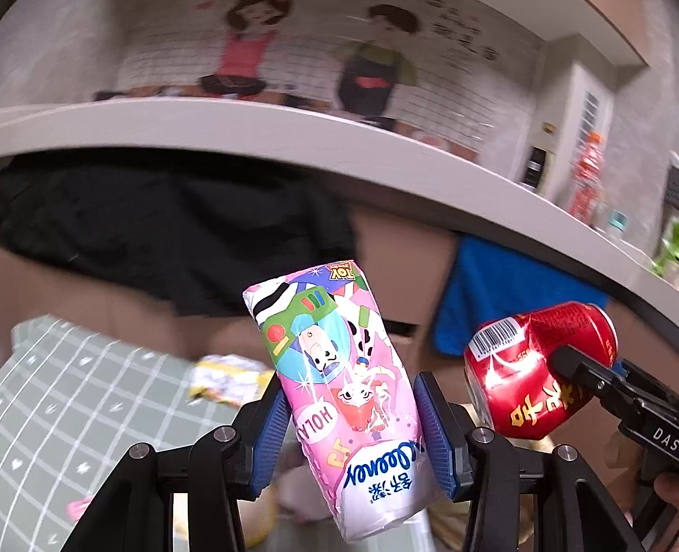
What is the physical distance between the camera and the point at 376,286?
35.6cm

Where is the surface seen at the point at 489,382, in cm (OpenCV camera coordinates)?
(8.8, 6.2, 15.2)

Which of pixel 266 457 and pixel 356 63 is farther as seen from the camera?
pixel 356 63

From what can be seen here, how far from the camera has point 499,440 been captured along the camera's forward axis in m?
0.067

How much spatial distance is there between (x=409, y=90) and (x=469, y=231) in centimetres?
65.2

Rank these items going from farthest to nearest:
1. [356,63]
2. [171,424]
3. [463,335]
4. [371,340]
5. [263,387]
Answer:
[356,63], [463,335], [263,387], [171,424], [371,340]

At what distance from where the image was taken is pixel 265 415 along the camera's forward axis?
85mm

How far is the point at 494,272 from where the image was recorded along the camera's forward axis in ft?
1.133

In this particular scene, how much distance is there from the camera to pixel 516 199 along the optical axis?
0.294 meters

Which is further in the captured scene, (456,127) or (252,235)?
(456,127)

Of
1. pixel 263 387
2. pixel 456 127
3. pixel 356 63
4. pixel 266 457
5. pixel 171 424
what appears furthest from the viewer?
pixel 456 127

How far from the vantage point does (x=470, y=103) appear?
0.763 metres

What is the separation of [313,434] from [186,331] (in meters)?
0.341

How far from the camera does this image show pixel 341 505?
81 millimetres

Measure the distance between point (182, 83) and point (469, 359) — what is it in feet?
3.312

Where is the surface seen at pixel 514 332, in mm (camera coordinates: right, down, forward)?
(110, 34, 163)

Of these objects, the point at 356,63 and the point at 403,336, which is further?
the point at 356,63

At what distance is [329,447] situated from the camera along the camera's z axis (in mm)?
88

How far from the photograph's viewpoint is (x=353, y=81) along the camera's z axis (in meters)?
0.736

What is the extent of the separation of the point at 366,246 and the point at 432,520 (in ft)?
1.080

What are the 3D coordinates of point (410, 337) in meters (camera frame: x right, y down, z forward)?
(0.096, 0.082, 0.392)

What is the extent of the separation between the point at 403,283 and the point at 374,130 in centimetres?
18.2

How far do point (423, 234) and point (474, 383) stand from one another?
0.675 feet
